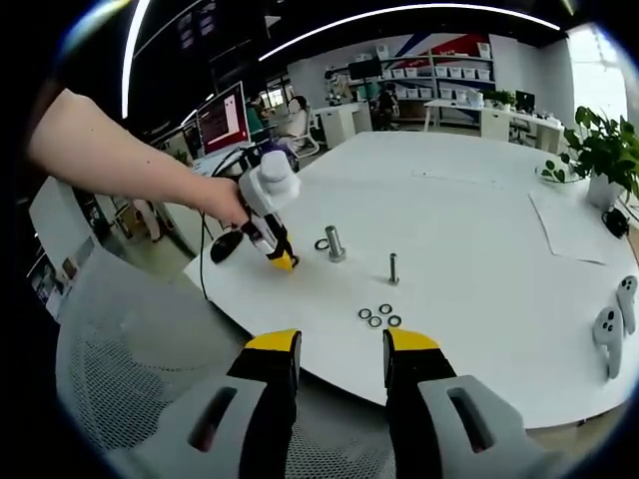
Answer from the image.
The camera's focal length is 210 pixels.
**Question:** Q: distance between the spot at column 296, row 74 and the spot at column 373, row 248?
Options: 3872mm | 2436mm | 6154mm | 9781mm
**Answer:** 6154mm

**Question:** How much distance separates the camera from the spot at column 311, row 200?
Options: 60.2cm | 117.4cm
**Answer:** 60.2cm

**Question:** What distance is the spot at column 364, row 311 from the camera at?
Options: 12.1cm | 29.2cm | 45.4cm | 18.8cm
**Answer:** 29.2cm

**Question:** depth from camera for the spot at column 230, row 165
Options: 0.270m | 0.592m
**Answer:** 0.592m

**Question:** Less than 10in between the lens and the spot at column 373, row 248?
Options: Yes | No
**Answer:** No

